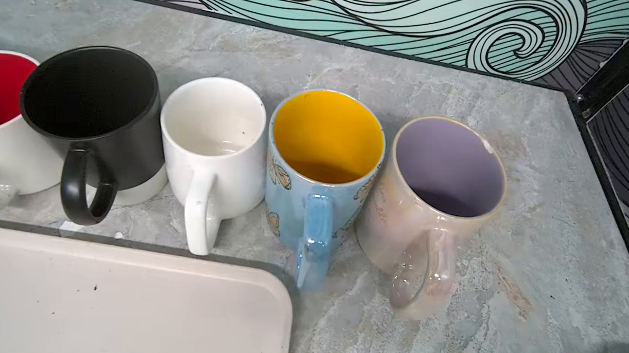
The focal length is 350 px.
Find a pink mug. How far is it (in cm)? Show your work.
Position in the image: (409, 246)
Edges: (391, 275), (470, 128)
Span in pixels = sqrt((470 - 391)^2 + (275 - 128)^2) = 167 px
True span: about 12.9 cm
Depth = focal length * true span / span in pixels = 350 * 12.9 / 167 = 27.0 cm
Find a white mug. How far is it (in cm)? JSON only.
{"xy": [214, 116], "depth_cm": 32.9}
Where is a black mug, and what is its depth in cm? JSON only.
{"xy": [90, 97], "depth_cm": 29.2}
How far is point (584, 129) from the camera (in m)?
0.488
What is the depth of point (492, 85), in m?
0.497
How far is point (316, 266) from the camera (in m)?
0.224
